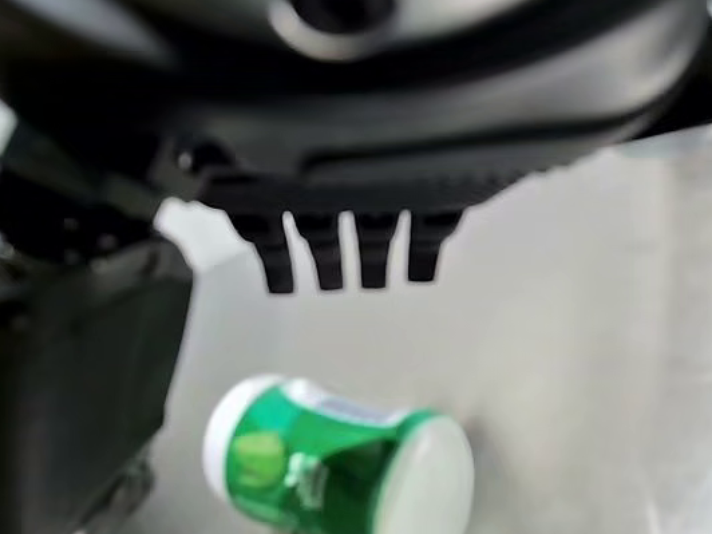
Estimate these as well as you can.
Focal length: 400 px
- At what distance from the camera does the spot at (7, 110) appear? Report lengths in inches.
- 2.1 in
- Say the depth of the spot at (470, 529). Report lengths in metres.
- 0.130 m
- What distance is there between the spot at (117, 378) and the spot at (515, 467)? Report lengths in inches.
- 5.3 in
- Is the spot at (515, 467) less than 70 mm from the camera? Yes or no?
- no
